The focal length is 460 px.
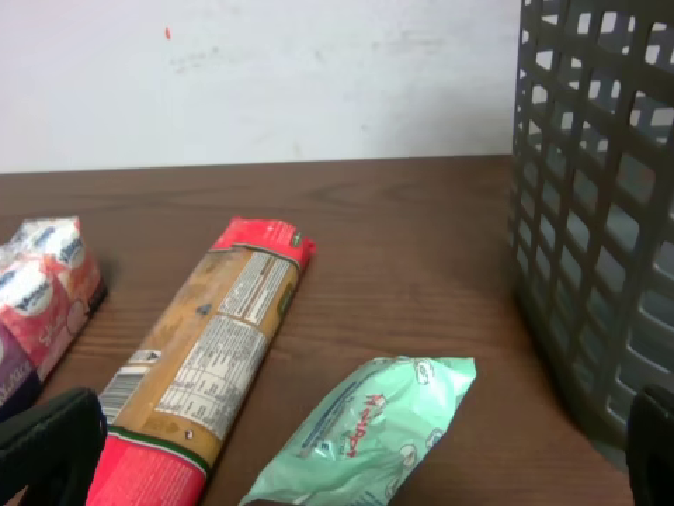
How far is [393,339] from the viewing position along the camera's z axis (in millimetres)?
339

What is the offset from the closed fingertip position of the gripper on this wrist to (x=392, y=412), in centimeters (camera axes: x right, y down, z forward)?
(3.2, 4.8, 13.9)

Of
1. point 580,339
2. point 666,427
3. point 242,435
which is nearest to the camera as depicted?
point 666,427

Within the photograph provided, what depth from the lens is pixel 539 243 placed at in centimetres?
29.6

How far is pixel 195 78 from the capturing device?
0.554 meters

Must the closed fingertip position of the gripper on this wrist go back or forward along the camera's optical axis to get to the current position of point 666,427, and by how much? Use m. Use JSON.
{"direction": "back", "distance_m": 0.026}

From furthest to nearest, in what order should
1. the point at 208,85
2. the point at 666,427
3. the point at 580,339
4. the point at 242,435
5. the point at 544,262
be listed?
the point at 208,85 → the point at 544,262 → the point at 242,435 → the point at 580,339 → the point at 666,427

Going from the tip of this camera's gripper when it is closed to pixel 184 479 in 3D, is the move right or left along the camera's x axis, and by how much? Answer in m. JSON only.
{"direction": "left", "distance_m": 0.074}

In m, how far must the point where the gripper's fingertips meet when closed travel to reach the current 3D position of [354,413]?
0.140

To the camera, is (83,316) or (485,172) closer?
(83,316)

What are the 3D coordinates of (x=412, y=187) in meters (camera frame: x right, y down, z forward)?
(0.088, -0.077, 0.540)

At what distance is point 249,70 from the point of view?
0.550 metres

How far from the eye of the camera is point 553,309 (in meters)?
0.287

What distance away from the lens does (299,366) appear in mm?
321

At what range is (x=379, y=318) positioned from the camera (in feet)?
1.177

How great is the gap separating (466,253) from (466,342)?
11.5cm

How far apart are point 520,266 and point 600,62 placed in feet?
0.595

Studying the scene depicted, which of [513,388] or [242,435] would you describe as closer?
[242,435]

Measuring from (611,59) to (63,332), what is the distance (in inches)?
14.49

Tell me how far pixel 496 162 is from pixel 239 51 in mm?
347

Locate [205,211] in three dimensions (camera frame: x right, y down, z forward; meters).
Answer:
(-0.149, -0.047, 0.514)

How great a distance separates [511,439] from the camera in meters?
0.270

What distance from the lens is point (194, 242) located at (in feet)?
1.511

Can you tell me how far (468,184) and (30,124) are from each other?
56.9 centimetres

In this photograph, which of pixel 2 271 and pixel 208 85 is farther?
pixel 208 85

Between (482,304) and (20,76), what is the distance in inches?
23.75

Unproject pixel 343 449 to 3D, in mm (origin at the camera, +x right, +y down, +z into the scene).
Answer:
(3, 93, 216)
